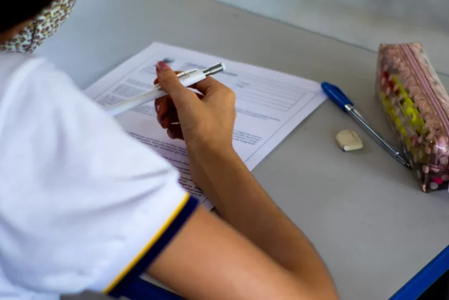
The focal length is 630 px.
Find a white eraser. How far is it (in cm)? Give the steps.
Location: (349, 140)
Edge pixels: (336, 135), (362, 146)
Size in the image = √((362 - 336)² + (146 - 135)²) = 28 px
True size ≈ 2.8 cm
Depth = focal length · true size / size in the image = 630 · 2.8 / 28 = 63.0 cm
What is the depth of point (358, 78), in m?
0.72
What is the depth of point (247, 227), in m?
0.54
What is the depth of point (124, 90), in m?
0.72
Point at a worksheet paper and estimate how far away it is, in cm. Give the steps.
Location: (253, 104)
Edge pixels: (86, 92), (315, 108)
Size in the image = √((315 - 86)² + (108 - 92)²) = 230 px
True size ≈ 25.5 cm
Depth = focal length · true size / size in the image = 630 · 25.5 / 230 = 69.8 cm
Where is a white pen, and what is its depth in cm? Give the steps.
Location: (159, 92)
Edge pixels: (108, 112), (223, 64)
Size in the image = √((223 - 108)² + (112 - 64)²) = 125 px
True size ≈ 12.3 cm
Depth = focal length · true size / size in the image = 630 · 12.3 / 125 = 62.0 cm
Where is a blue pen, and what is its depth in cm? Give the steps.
Location: (359, 118)
Edge pixels: (323, 82), (410, 167)
Size in the image = √((410 - 323)² + (167 - 82)²) = 122 px
True size ≈ 12.9 cm
Depth = focal length · true size / size in the image = 630 · 12.9 / 122 = 66.6 cm
